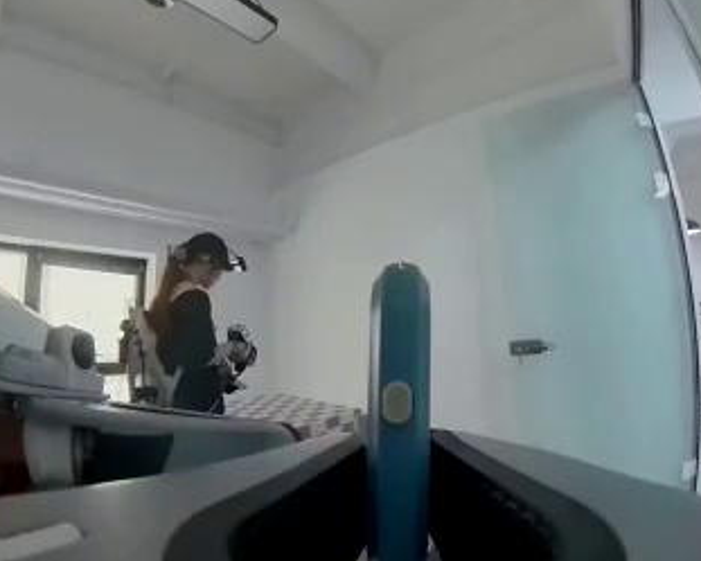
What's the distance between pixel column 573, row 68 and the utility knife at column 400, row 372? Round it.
8 ft
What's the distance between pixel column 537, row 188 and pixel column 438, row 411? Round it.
5 ft
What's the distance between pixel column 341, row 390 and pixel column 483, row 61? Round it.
8 ft
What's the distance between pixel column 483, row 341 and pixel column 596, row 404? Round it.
2 ft
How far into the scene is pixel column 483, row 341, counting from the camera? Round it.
6 ft
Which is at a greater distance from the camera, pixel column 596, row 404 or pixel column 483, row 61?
Pixel column 483, row 61
